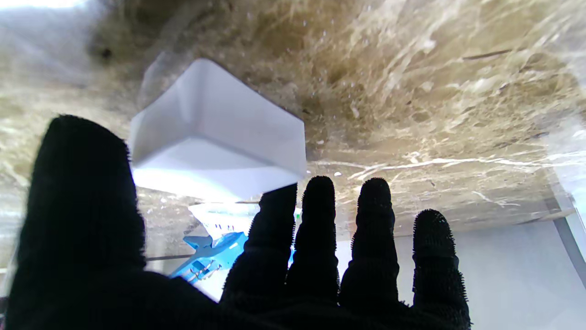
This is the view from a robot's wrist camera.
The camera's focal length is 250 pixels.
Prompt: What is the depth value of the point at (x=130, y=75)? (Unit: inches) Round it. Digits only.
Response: 4

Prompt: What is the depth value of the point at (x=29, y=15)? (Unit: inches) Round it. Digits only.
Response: 3

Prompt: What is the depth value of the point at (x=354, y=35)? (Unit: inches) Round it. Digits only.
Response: 3

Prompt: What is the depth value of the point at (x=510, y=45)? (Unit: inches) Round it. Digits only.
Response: 4

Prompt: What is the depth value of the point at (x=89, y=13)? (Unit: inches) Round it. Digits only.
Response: 3

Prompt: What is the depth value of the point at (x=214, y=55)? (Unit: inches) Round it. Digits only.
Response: 3

